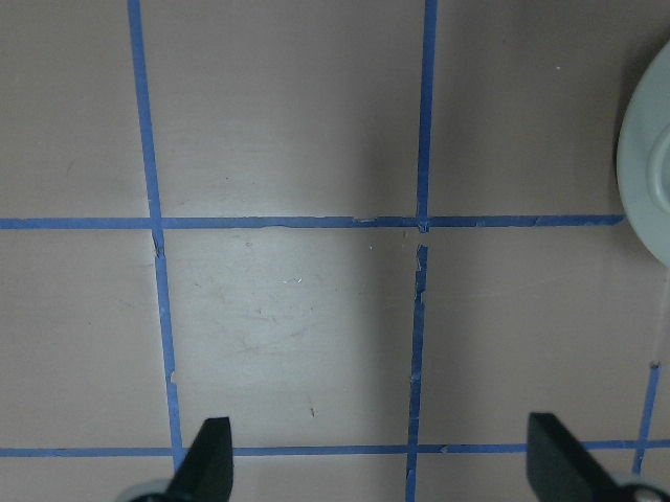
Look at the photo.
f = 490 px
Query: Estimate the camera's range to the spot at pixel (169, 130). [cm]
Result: 41.5 centimetres
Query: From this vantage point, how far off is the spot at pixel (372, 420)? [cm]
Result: 49.1 centimetres
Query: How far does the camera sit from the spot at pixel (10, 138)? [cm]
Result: 41.4 centimetres
